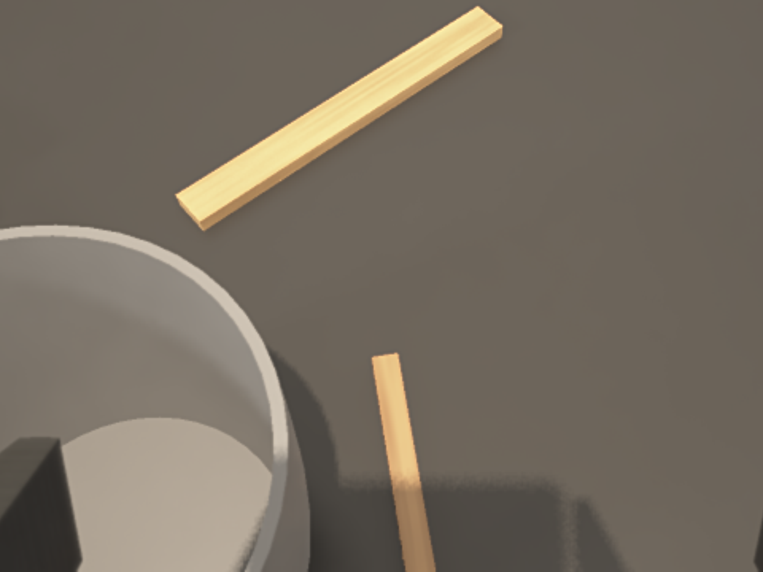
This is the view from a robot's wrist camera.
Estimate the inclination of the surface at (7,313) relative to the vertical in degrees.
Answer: 2 deg
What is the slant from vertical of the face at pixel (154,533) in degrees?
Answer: 90 deg
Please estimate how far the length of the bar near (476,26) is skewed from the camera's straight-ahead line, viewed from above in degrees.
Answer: 54 deg
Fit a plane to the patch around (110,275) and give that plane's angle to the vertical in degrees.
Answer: 1 deg
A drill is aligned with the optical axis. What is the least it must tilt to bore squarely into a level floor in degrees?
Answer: 30 deg
